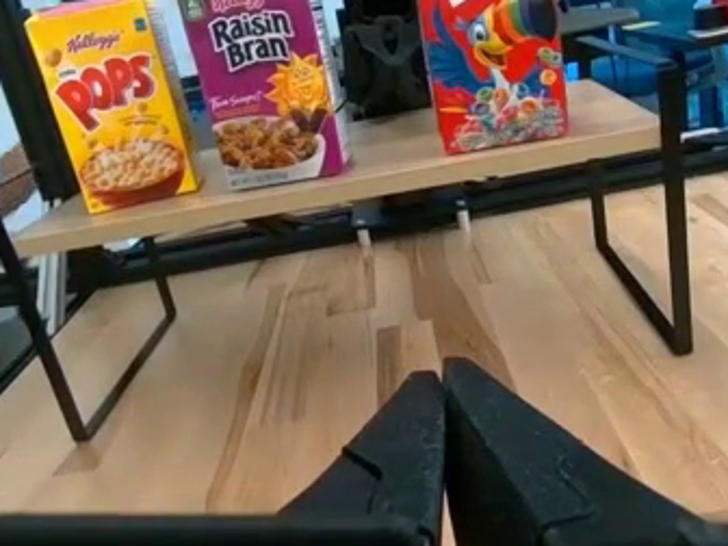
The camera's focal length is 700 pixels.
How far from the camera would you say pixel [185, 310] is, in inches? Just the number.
27.1
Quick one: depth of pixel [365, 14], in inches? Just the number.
22.7
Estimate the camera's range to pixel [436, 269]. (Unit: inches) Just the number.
25.7
